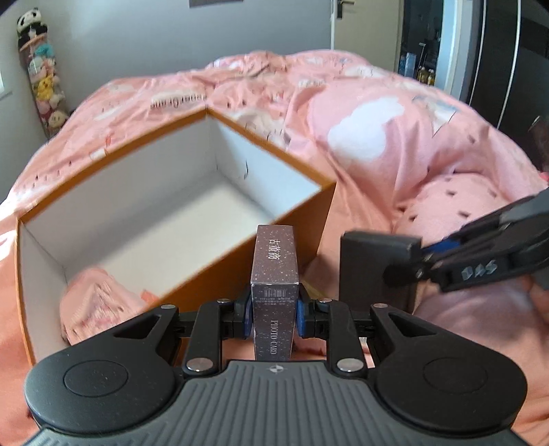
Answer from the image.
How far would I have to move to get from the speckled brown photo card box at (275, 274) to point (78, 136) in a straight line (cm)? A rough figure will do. Around 83 centimeters
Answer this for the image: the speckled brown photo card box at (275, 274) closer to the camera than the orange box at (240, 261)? Yes
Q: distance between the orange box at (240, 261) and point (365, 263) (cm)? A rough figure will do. Around 10 centimeters
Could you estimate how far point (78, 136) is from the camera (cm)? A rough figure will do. Around 58 centimeters
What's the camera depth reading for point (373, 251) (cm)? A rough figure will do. Around 20 centimeters
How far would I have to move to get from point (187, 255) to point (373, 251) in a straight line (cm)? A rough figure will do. Around 22 centimeters
